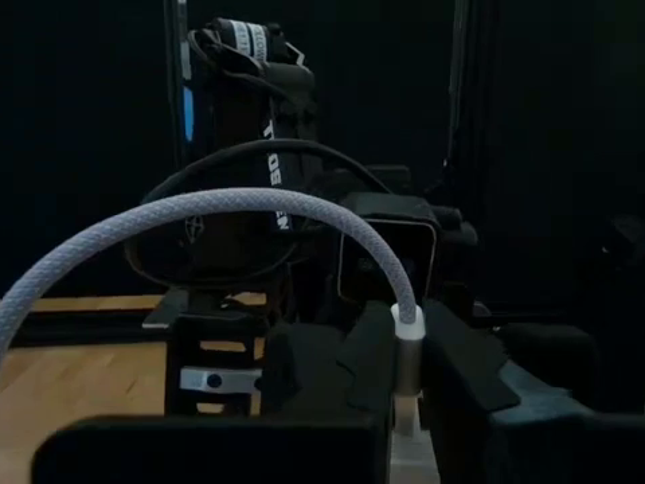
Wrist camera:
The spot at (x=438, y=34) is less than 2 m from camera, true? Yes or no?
yes

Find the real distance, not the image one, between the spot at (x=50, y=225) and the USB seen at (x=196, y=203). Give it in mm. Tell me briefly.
The Euclidean distance from the spot at (x=50, y=225) to the USB seen at (x=196, y=203) measures 1153 mm.

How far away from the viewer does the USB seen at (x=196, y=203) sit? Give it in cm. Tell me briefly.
The camera is separated from the USB seen at (x=196, y=203) by 8.1 cm.

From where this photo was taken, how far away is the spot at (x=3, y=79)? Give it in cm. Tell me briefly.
The spot at (x=3, y=79) lies at roughly 100.7 cm from the camera.

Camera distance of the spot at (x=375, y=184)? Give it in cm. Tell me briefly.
From where the picture was taken, the spot at (x=375, y=184) is about 23.8 cm away.

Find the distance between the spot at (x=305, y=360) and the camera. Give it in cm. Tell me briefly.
The camera is separated from the spot at (x=305, y=360) by 16.3 cm.

